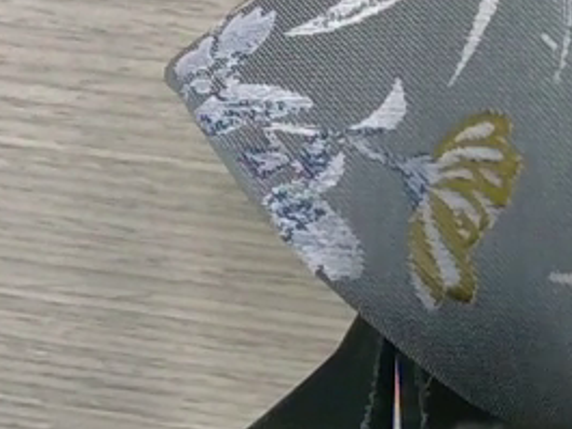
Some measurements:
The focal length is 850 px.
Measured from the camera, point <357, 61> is 7.9 cm away.
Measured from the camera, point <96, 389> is 17.3 cm away.
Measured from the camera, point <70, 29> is 15.1 cm away.
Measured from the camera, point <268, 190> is 8.3 cm away.
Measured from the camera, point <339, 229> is 8.1 cm away.
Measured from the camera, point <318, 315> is 15.6 cm away.
